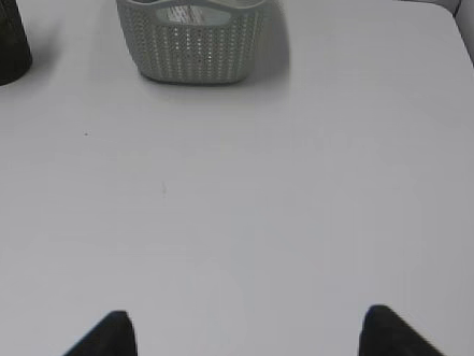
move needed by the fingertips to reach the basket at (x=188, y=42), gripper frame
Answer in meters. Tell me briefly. 0.051 m left, 0.035 m up and 0.427 m forward.
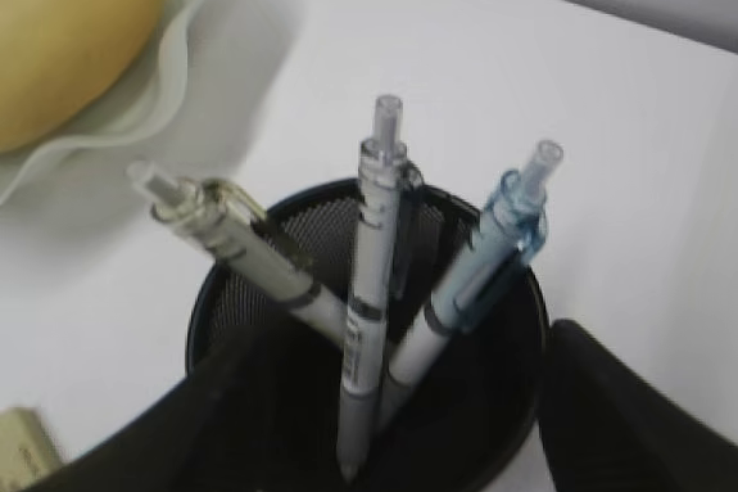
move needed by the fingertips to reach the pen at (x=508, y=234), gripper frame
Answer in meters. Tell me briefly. 0.022 m right, 0.019 m up and 0.022 m forward.
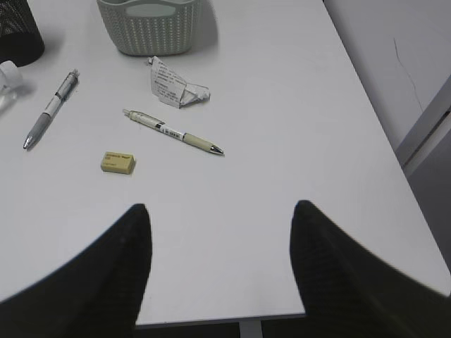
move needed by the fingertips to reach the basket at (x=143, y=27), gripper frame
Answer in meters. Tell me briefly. 0.103 m left, 0.036 m up and 0.418 m forward.
